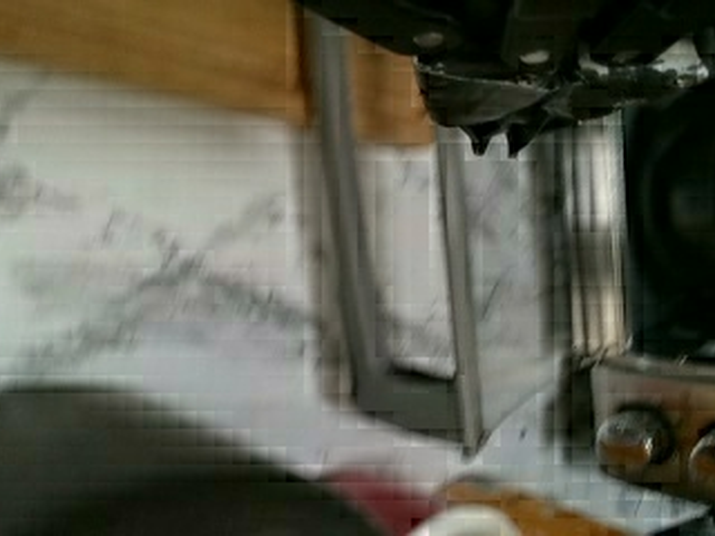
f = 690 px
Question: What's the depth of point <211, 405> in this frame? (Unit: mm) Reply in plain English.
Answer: The estimated depth of point <211, 405> from the camera is 312mm.

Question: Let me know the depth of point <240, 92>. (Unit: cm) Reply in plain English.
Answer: Along the camera's viewing axis, point <240, 92> is 29.4cm out.

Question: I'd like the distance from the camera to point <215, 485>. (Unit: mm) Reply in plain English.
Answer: The distance between the lens and point <215, 485> is 180mm.

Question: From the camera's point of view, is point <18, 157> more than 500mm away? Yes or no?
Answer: No

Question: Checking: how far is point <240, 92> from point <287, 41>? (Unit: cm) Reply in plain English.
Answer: From point <240, 92> to point <287, 41> it is 3.4cm.

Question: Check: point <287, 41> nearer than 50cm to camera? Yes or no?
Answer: Yes

